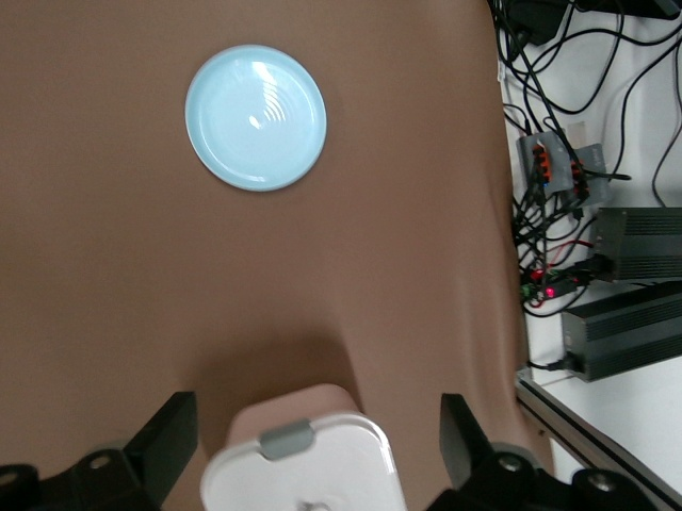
Q1. how far the spot at (442, 26) from the box at (310, 464)
(Unit: metres)
A1. My estimate is 0.626 metres.

Q2. So how far away from us is the spot at (207, 48) in this picture (metres)?
A2. Roughly 0.543 metres.

Q3. Which is closer to the camera if you compare the spot at (85, 448) and the spot at (602, 409)?
A3. It's the spot at (85, 448).

Q4. Which is farther out, the box at (310, 464) or the spot at (442, 26)?
A4. The spot at (442, 26) is further.

Q5. I want to know how far the spot at (207, 48) is from the spot at (602, 409). (Unit: metres)
A5. About 0.914 metres, straight-line.

Q6. Distance from camera to the spot at (304, 365) minus distance to the spot at (259, 83): what is it (metres)?
A6. The gap is 0.092 metres.

Q7. What's the z-distance of the spot at (285, 257) from the camera (metres)?
A7. Around 0.613 metres.

